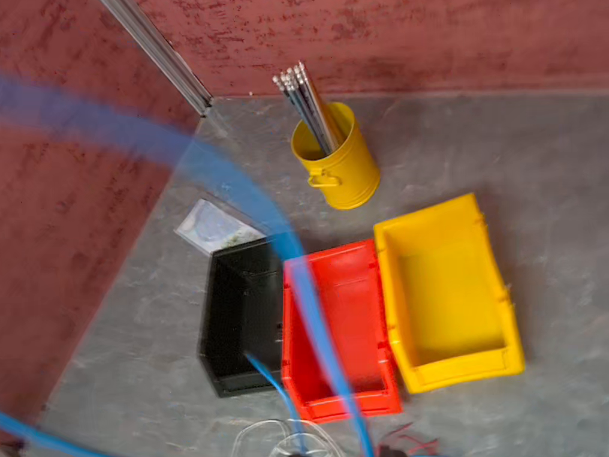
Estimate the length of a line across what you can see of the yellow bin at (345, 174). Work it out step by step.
Real span ≈ 8.7 cm
Edge pixels: (308, 172), (365, 144)
Apparent span = √((365 − 308)² + (172 − 144)²) = 64 px
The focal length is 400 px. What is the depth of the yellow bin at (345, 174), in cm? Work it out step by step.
Depth = focal length × real span ÷ apparent span = 400 × 8.7 ÷ 64 = 54.4 cm
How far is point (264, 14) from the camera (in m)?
0.670
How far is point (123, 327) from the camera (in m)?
0.692
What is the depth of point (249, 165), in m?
0.751
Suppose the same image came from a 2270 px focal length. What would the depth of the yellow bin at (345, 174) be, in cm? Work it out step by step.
Depth = focal length × real span ÷ apparent span = 2270 × 8.7 ÷ 64 = 308.6 cm
